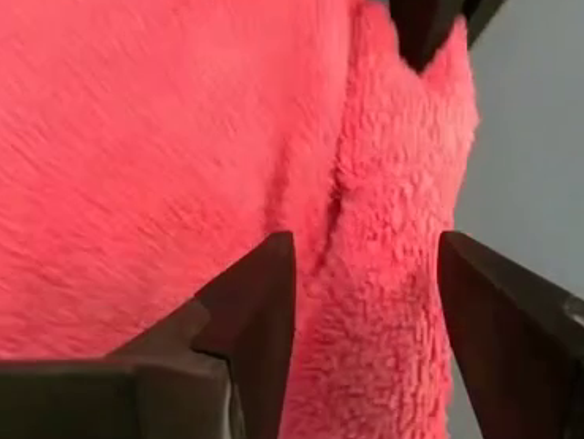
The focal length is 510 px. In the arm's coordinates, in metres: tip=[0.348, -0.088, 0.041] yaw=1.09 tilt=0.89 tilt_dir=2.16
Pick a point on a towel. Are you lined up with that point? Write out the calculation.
Towel: pixel (95, 116)
Where the gripper would land if lowered straight down: (304, 278)
Offset right in the image ≈ -0.055 m
Offset up in the image ≈ 0.034 m
Image right, in the arm's axes = (cos(yaw), sin(yaw)) = (cos(1.09), sin(1.09)) = (0.462, 0.887)
Image up, in the arm's axes = (-sin(yaw), cos(yaw)) = (-0.887, 0.462)
Move = offset right * image right + offset up * image up = -0.055 * (0.462, 0.887) + 0.034 * (-0.887, 0.462) = (-0.056, -0.033) m
Target = tip + move = (0.348, -0.088) + (-0.056, -0.033) = (0.292, -0.121) m
Length of the move = sqrt((-0.056)^2 + (-0.033)^2) = 0.065 m
Lined up (within 0.02 m)? 0.065 >= 0.02, so no
